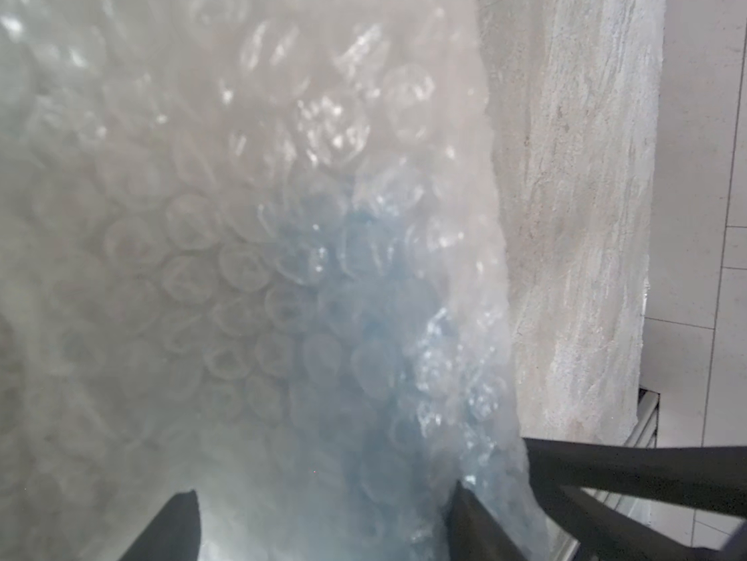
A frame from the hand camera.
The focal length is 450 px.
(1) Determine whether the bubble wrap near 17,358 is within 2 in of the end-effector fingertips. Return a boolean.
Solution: False
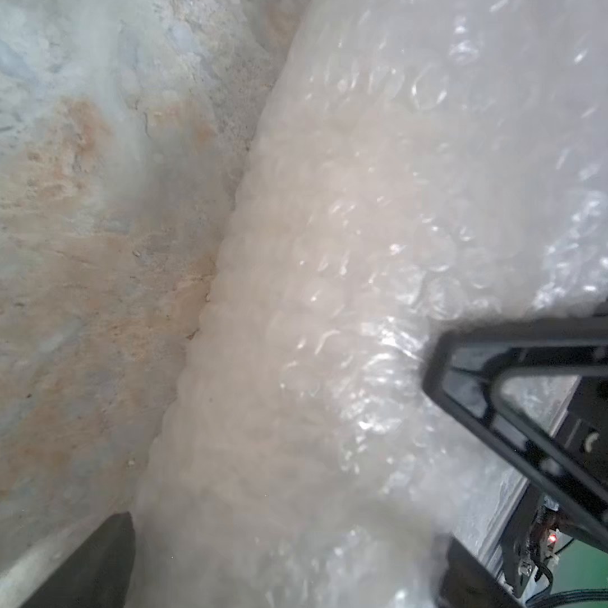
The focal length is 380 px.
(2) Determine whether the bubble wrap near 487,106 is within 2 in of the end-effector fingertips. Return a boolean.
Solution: False
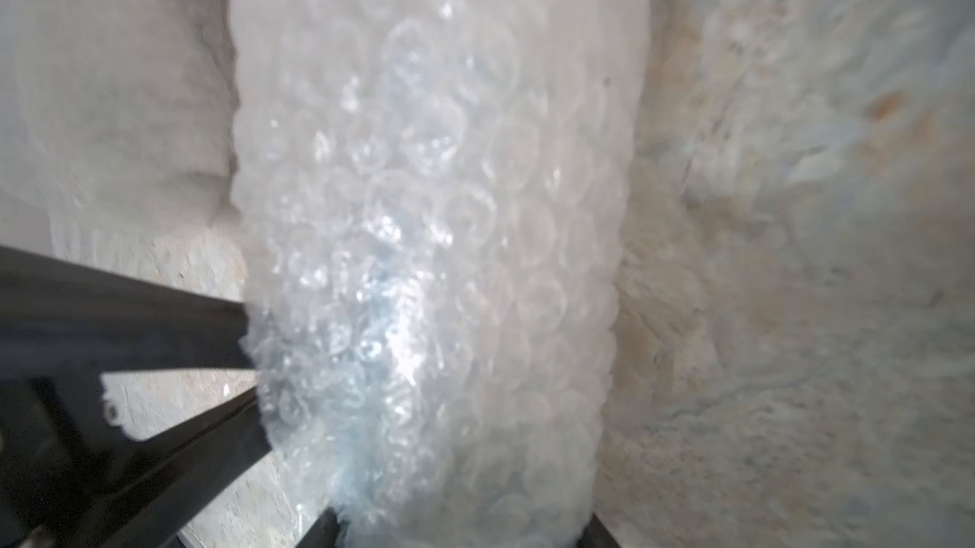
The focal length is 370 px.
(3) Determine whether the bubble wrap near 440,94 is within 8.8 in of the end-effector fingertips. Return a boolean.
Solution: True
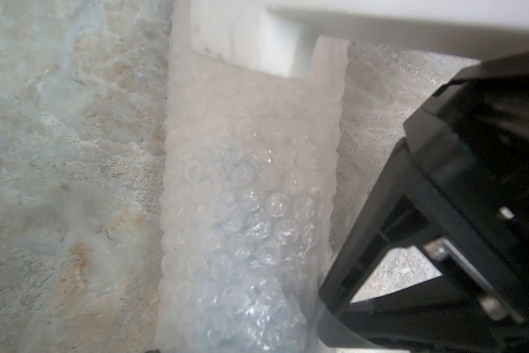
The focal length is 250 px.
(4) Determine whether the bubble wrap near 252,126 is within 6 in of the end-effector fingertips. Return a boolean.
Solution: True
